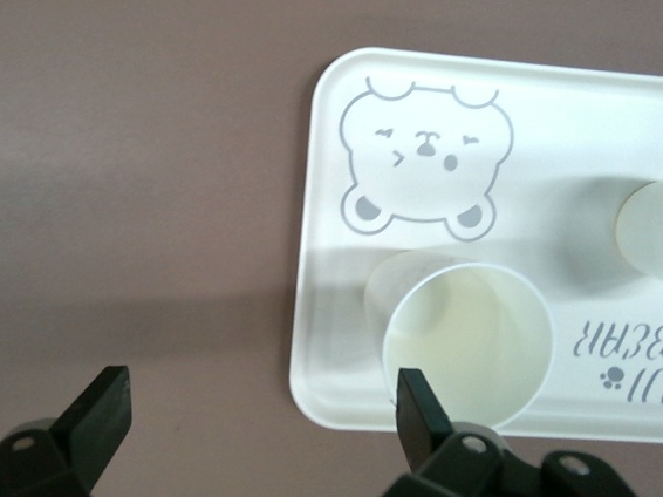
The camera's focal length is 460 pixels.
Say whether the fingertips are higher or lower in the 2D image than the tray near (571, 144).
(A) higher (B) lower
(B)

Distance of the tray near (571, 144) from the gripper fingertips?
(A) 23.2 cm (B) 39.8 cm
(A)

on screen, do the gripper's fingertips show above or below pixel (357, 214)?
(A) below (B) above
(A)

